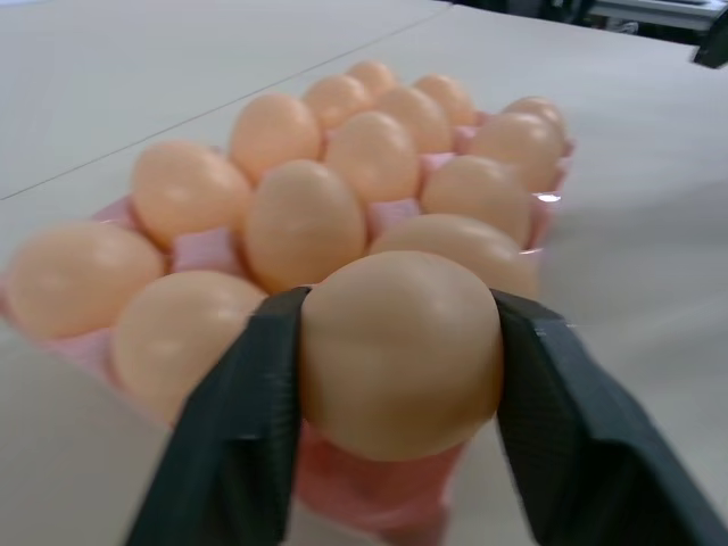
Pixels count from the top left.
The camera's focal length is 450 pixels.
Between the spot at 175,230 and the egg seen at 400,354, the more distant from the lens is the spot at 175,230.
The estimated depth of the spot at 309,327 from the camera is 8.3 centimetres.
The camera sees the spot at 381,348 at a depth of 7.7 centimetres.
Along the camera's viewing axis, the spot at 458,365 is 7.7 centimetres out.
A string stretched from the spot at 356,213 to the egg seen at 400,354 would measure 8.3 centimetres.
